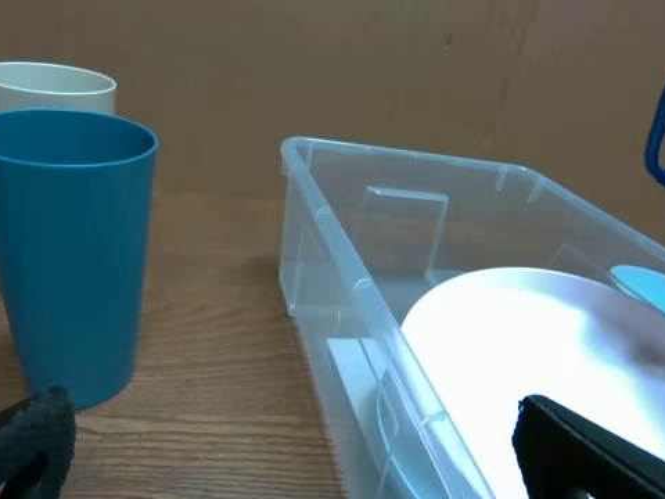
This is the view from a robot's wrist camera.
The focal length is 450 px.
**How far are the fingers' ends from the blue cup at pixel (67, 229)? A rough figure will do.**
17 centimetres

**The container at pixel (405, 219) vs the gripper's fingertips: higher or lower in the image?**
higher

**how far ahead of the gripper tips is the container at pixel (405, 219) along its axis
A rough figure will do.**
37 centimetres

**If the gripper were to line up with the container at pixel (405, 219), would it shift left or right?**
right

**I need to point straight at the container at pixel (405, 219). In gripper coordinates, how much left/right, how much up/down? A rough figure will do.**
right 11 centimetres, down 11 centimetres

